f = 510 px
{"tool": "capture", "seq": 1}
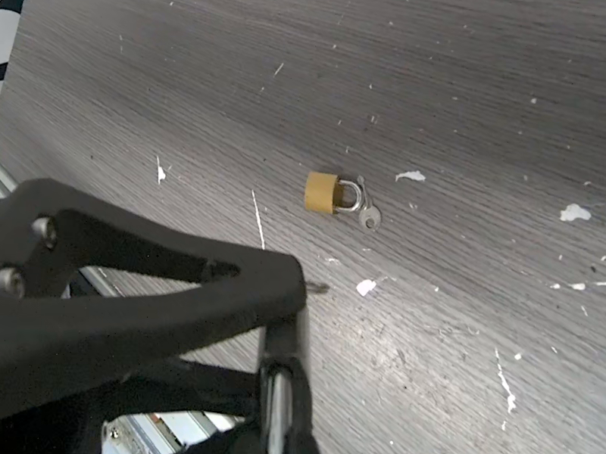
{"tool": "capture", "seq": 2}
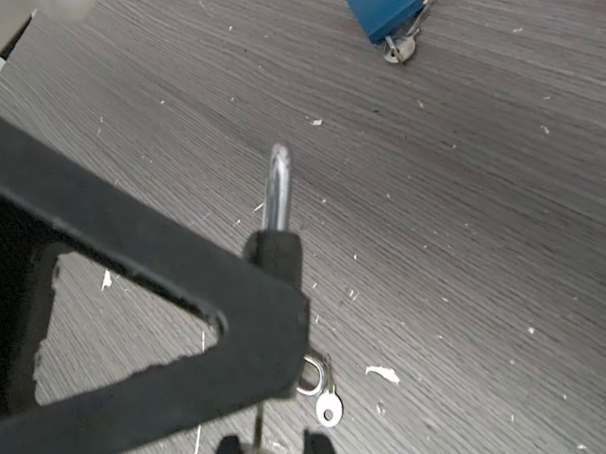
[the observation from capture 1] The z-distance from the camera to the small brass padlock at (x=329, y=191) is 28.4 centimetres.
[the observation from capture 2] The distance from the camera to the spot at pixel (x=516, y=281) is 22.6 centimetres.
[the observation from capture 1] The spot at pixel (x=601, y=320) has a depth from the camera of 21.8 centimetres.
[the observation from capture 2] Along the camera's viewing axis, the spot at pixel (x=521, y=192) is 23.3 centimetres out.
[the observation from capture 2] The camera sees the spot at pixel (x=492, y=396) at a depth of 22.0 centimetres.
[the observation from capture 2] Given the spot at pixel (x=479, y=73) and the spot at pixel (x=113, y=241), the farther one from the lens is the spot at pixel (x=479, y=73).
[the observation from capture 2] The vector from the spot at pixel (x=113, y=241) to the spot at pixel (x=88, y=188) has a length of 0.9 centimetres.
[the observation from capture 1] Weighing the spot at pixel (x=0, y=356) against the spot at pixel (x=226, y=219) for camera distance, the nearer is the spot at pixel (x=0, y=356).
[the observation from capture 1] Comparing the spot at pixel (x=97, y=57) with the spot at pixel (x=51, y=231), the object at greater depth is the spot at pixel (x=97, y=57).
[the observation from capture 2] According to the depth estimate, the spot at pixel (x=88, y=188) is 8.2 centimetres from the camera.
